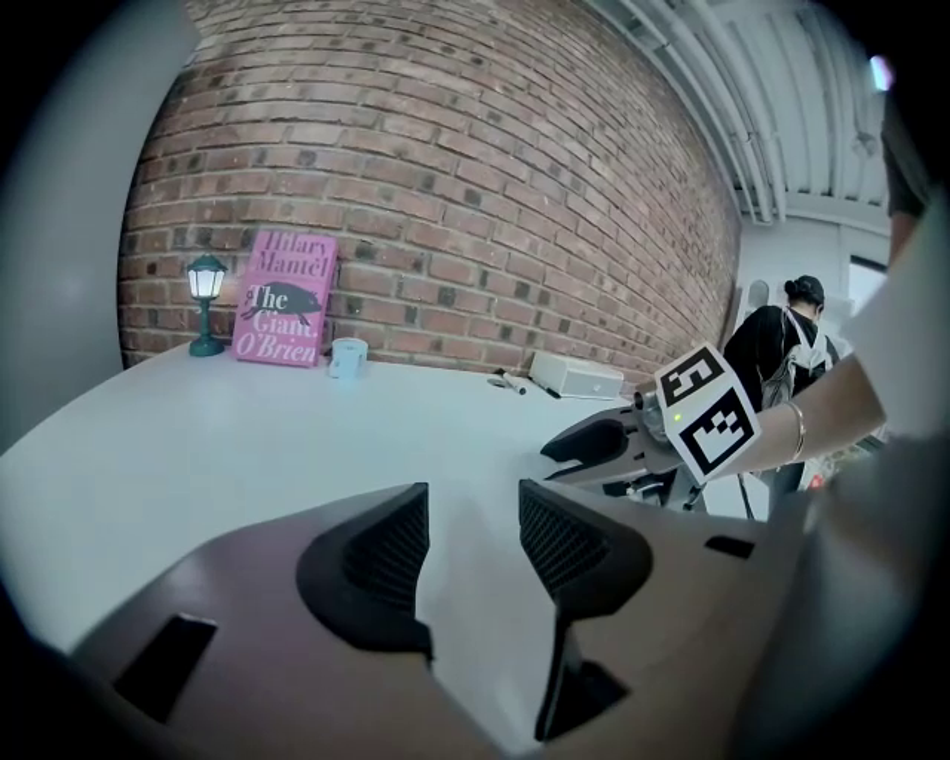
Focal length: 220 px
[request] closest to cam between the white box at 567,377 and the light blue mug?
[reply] Looks like the light blue mug.
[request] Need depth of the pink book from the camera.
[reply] It's roughly 30.7 cm from the lens.
